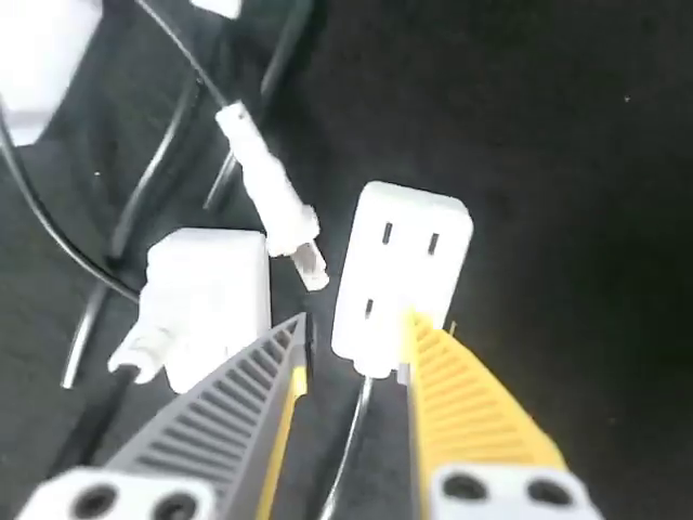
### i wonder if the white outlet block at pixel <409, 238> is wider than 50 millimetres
nope

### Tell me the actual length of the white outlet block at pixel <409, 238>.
approx. 57 millimetres

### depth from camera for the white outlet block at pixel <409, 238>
approx. 135 millimetres

